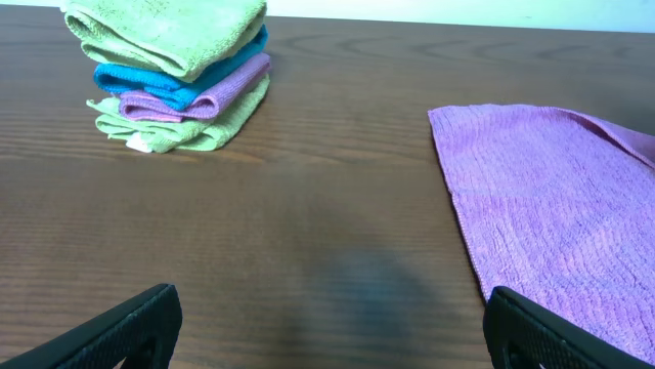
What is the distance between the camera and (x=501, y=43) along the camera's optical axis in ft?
1.732

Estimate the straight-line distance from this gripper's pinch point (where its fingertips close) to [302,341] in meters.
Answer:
0.129

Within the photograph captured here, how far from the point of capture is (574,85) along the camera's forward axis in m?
0.449

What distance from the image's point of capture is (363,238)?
10.30 inches

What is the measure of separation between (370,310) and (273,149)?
0.179 meters

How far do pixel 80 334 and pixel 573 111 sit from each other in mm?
500

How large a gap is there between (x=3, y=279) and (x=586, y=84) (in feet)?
2.130

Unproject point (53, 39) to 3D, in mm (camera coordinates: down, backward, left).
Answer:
(-203, -458, 384)

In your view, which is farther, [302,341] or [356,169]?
[356,169]

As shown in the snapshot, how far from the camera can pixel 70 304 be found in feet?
0.702

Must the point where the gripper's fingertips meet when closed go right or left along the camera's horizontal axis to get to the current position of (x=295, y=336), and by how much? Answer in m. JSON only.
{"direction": "left", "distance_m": 0.021}

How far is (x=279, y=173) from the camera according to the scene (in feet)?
0.999

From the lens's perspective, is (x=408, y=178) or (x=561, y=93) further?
(x=561, y=93)

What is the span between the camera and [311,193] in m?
0.291

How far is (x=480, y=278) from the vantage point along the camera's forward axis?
0.785 feet

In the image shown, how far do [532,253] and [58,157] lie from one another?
41.8cm

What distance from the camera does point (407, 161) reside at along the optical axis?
32.6 centimetres

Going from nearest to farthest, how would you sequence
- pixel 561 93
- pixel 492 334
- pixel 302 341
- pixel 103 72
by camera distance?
pixel 492 334
pixel 302 341
pixel 103 72
pixel 561 93

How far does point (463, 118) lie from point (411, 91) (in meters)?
0.077

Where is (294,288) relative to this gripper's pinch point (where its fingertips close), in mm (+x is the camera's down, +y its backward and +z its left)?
(38, -135, 24)

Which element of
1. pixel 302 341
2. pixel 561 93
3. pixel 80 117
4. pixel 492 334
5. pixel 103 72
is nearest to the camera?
pixel 492 334

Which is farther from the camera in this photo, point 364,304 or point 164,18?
point 164,18

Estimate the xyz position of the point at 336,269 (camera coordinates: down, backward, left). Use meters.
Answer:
(0.061, -0.242, -0.005)

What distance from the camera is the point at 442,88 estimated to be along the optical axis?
0.422m

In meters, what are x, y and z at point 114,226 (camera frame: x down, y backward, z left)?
(0.032, -0.257, 0.168)

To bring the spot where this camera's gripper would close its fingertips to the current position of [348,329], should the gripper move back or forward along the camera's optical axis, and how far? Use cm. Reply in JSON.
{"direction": "forward", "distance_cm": 11.8}

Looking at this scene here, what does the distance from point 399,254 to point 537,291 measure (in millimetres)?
99
